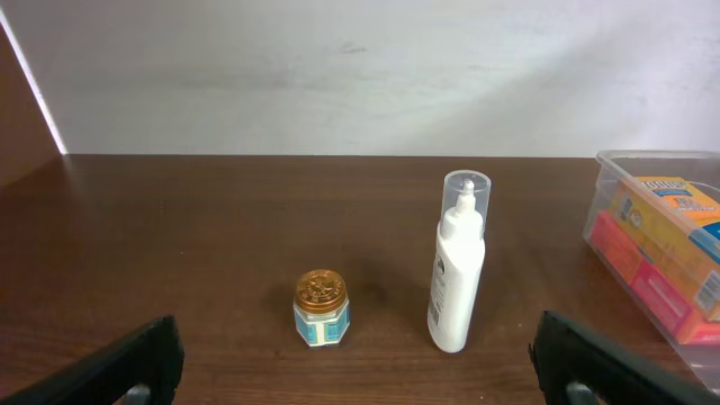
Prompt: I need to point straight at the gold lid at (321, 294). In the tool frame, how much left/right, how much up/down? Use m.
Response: Left 0.030 metres; down 0.109 metres

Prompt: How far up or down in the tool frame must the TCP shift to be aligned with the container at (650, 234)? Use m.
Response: Down 0.091 metres

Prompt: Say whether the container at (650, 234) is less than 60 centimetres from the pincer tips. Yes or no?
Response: Yes

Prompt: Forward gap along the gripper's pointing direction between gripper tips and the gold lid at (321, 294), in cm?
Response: Around 14.5 centimetres

